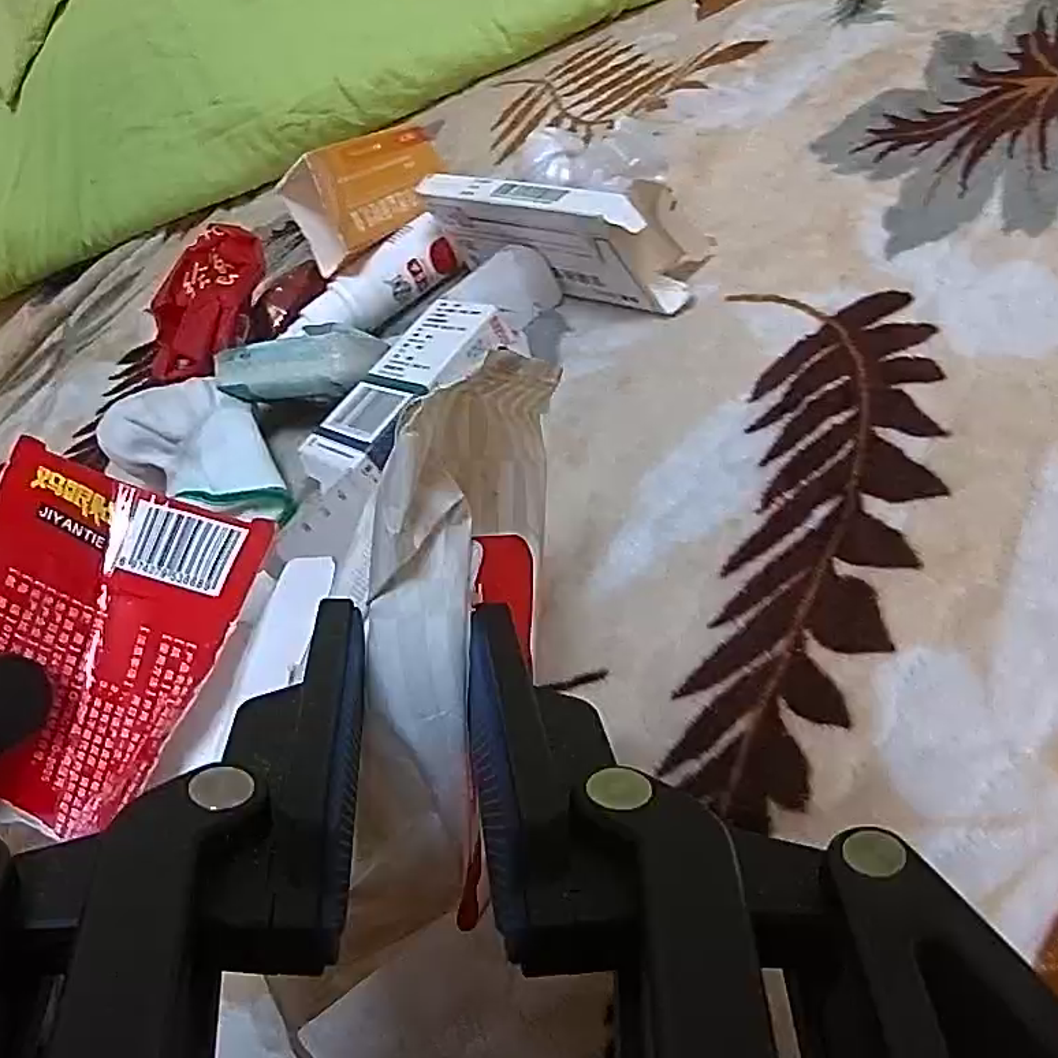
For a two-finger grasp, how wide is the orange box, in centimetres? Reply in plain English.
To fit around the orange box, the fingers should spread 4.7cm.
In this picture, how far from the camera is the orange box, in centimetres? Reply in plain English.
The z-distance from the camera to the orange box is 36.0cm.
